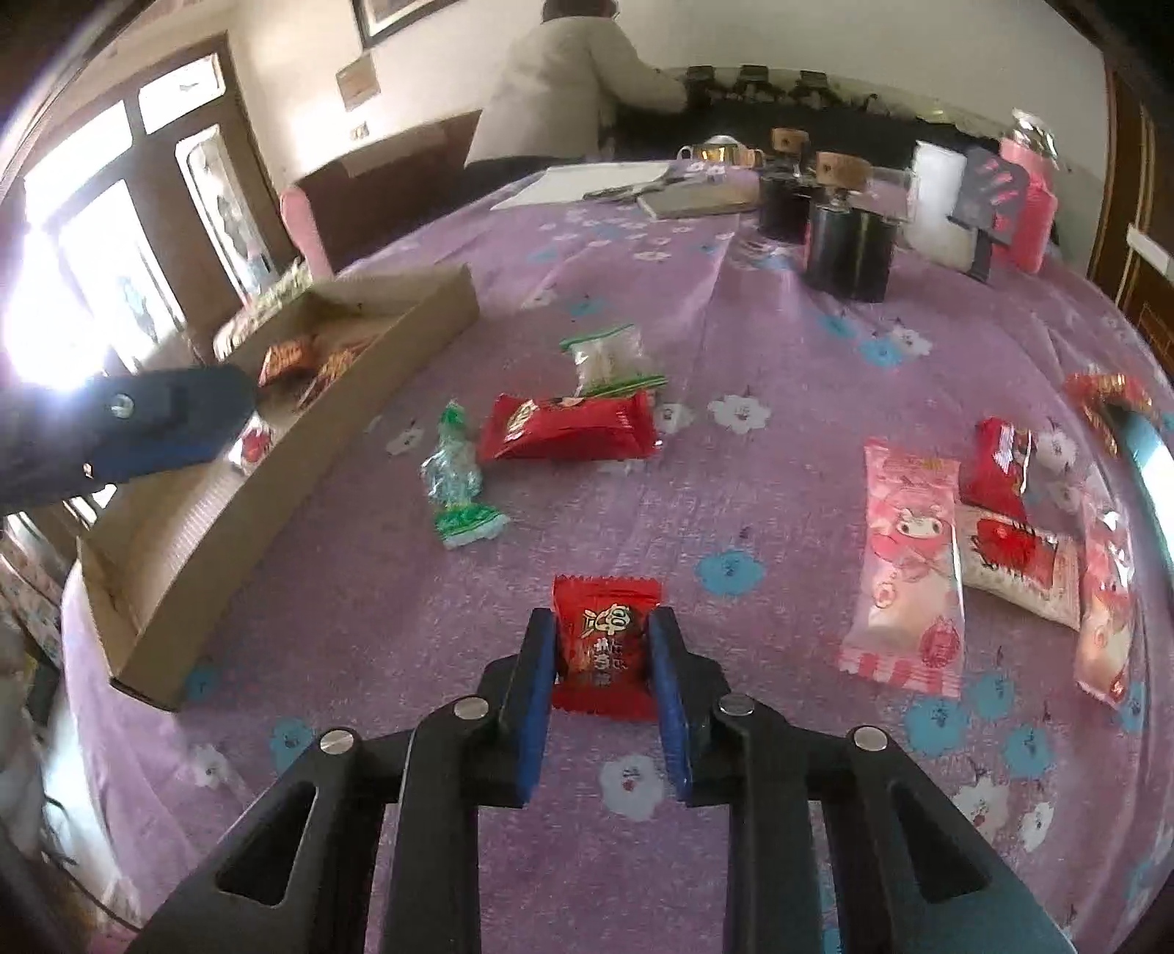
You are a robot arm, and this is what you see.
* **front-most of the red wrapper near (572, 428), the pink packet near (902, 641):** pink packet
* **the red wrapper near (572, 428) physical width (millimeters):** 24
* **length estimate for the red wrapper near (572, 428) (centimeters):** 7
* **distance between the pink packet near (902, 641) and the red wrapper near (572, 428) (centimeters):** 13
